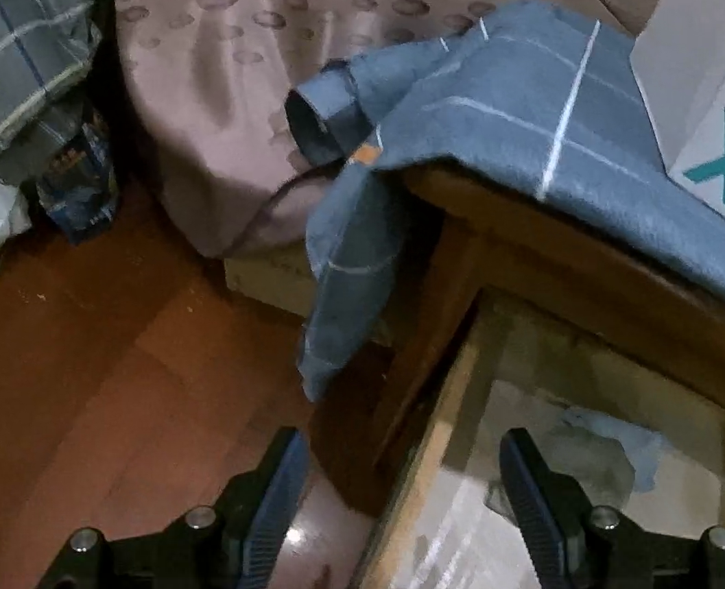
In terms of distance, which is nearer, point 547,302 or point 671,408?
point 547,302

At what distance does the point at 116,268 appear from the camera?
0.66 metres

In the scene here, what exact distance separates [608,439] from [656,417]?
14.6cm

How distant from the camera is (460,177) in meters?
0.13

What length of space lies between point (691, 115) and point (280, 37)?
17.60 inches

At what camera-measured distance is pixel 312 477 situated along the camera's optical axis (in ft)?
1.67

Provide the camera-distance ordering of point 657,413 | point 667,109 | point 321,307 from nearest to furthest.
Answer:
point 667,109 → point 321,307 → point 657,413

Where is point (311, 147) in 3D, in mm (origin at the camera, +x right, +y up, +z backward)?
(-60, 167, -456)

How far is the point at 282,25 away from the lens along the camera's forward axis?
41.7 centimetres

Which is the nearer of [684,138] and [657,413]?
[684,138]

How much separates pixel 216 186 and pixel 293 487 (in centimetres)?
46.2

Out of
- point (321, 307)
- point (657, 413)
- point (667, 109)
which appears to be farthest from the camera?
point (657, 413)

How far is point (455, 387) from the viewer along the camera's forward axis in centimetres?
24.0

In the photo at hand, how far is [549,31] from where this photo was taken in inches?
9.58

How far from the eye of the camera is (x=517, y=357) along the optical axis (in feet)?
1.10

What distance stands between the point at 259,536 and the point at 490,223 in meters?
0.12

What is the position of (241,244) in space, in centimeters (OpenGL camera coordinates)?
(-15.1, 6.3, -51.0)

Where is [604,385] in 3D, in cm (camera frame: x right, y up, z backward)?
(21.7, -8.0, -32.8)

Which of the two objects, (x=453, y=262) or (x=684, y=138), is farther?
(x=453, y=262)

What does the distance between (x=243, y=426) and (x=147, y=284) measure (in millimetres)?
303

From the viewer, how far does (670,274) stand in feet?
0.39

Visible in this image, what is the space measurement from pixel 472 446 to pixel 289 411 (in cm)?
32.8

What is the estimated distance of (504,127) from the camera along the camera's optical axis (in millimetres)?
125
